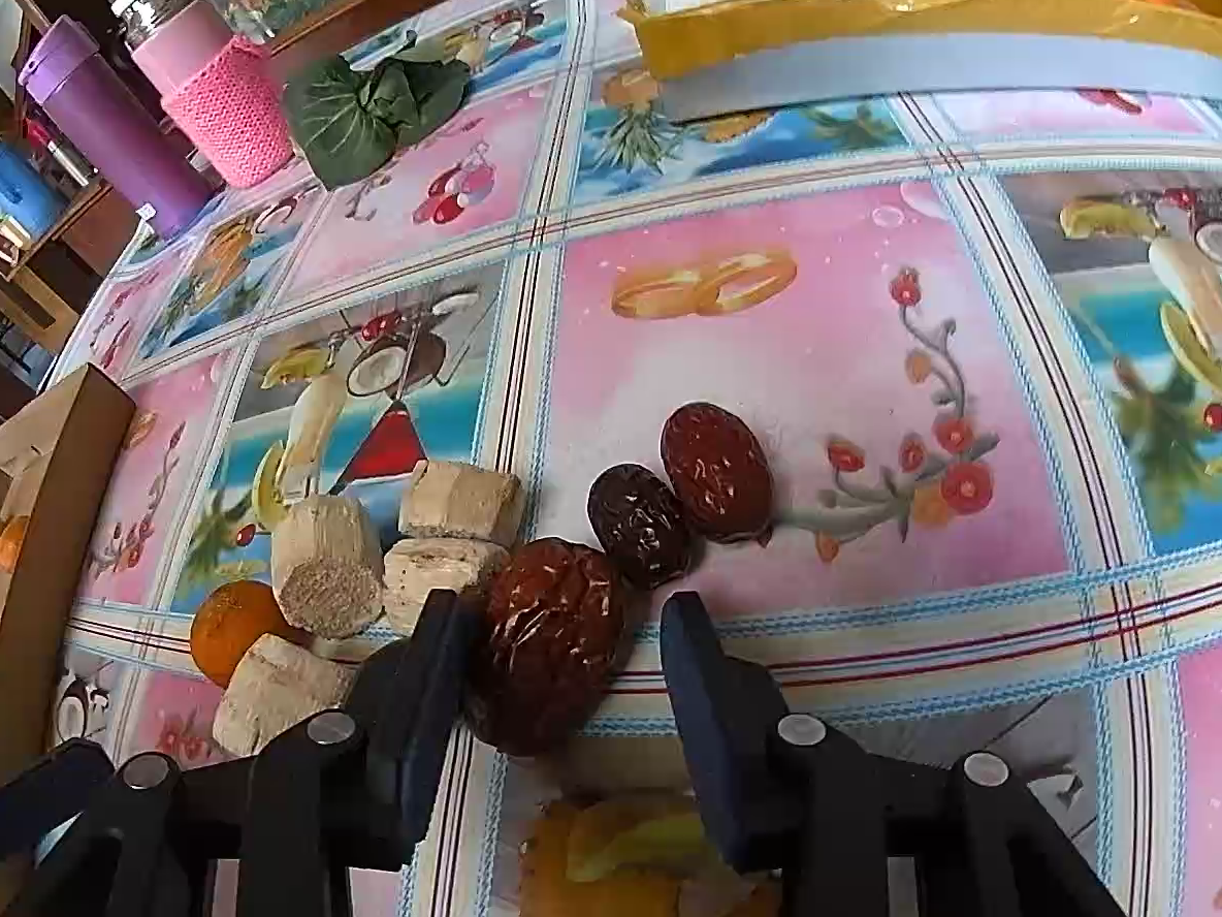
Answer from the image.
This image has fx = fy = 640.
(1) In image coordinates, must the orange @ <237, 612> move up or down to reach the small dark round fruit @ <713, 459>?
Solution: up
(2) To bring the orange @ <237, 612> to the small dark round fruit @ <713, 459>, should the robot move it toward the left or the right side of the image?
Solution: right
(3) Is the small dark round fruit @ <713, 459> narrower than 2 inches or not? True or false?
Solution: true
